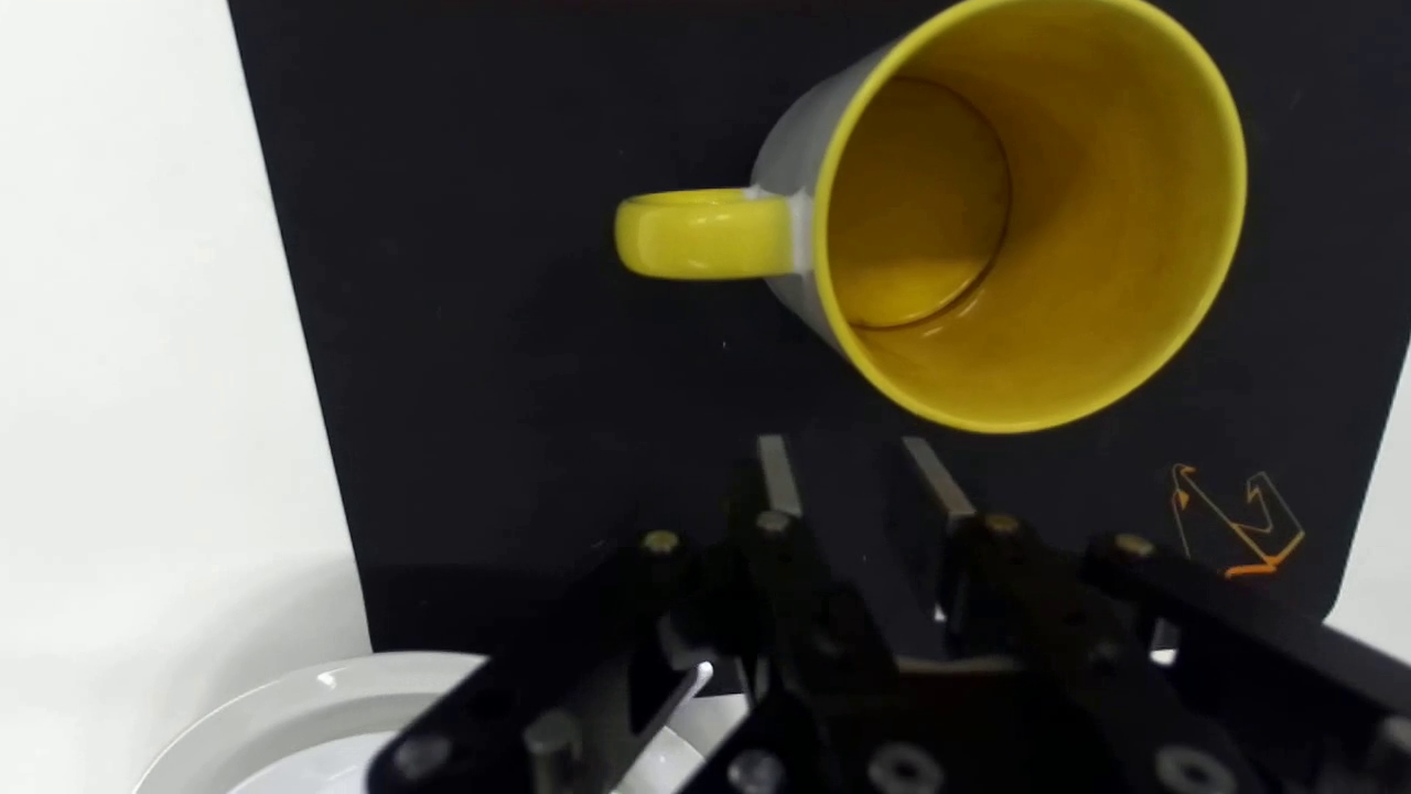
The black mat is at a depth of 0.246 m.
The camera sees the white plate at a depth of 0.255 m.
